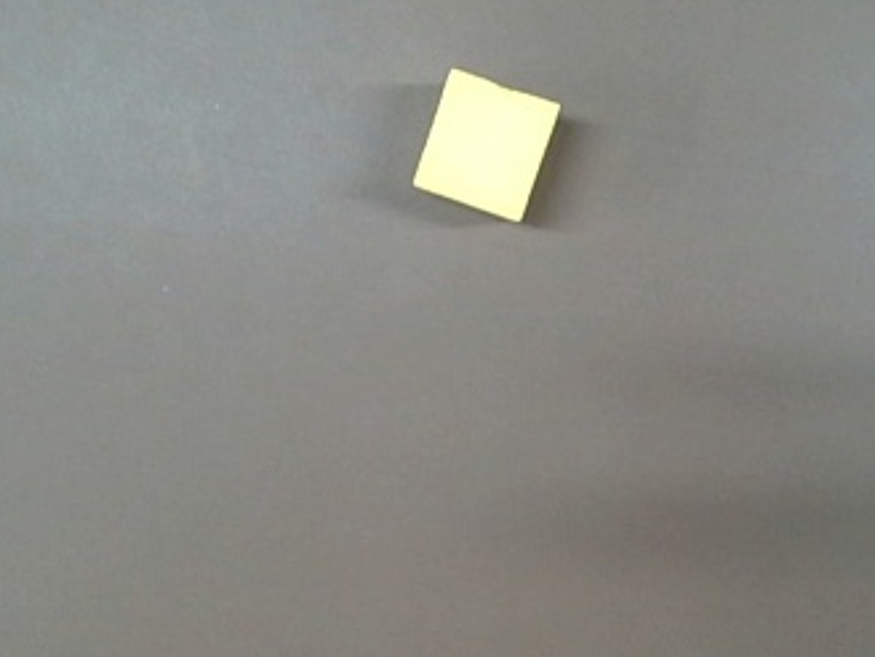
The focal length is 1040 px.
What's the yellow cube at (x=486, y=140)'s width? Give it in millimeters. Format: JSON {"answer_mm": 59}
